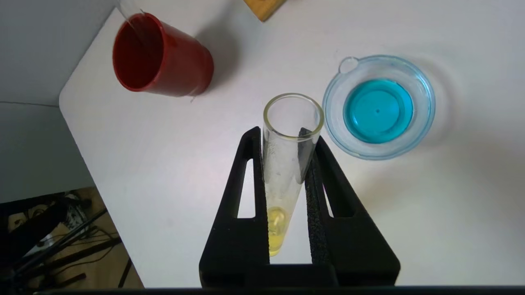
The breadth of the red cup is about 7.6 centimeters.
The range from the camera to the red cup is 26.1 centimeters.
